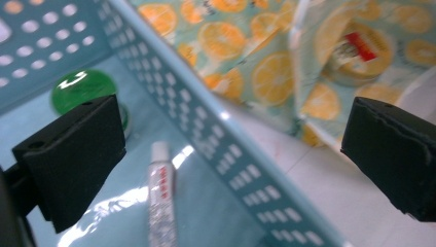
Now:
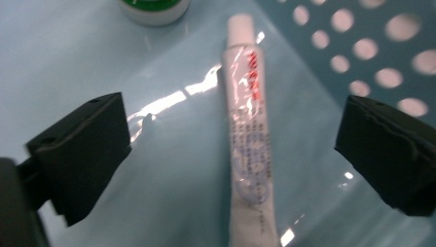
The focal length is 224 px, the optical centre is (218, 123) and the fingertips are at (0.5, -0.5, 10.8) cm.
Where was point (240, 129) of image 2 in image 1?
[153, 219]
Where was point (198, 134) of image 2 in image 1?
[131, 222]
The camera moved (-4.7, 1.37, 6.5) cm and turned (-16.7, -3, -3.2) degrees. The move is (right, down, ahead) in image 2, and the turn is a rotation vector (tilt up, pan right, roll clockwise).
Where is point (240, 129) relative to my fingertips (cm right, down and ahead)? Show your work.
In image 1: (153, 219)
Lens distortion: small
With the camera's turn undone = (153, 219) rotated by (16.7, 3, 3.2) degrees = (167, 145)
Disparity in x = 167 - 240 = -73 px
Pixels from centre = 167 - 218 = -51 px
Depth = (focal length * move right - pixels from centre * move ahead) / disparity = (224 * (-4.7) - (-51) * 6.5) / (-73) = (-1052.8 - (-331.5)) / (-73) = -721.3 / (-73) = 9.9 cm
Right of the camera = (x - centre x) * depth / focal length = (240 - 218) * 9.9 / 224 = 1.0 cm
Down from the camera = (y - centre y) * depth / focal length = (129 - 123) * 9.9 / 224 = 0.3 cm
Offset = (right, down, depth) - fingertips = (1.0, 0.3, 9.9) - (0.5, -0.5, 10.8) = (0.5, 0.8, -0.9) cm
If I closed now, would that point be between the fingertips? yes
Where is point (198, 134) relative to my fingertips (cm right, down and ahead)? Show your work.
In image 1: (131, 222)
Lens distortion: small
With the camera's turn undone = (131, 222) rotated by (16.7, 3, 3.2) degrees = (147, 146)
Disparity in x = 147 - 198 = -51 px
Pixels from centre = 147 - 218 = -71 px
Depth = (focal length * move right - pixels from centre * move ahead) / disparity = (224 * (-4.7) - (-71) * 6.5) / (-51) = (-1052.8 - (-461.5)) / (-51) = -591.3 / (-51) = 11.6 cm
Right of the camera = (x - centre x) * depth / focal length = (198 - 218) * 11.6 / 224 = -1.0 cm
Down from the camera = (y - centre y) * depth / focal length = (134 - 123) * 11.6 / 224 = 0.6 cm
Offset = (right, down, depth) - fingertips = (-1.0, 0.6, 11.6) - (0.5, -0.5, 10.8) = (-1.5, 1.1, 0.8) cm
If I closed now, would that point be between the fingertips? maybe
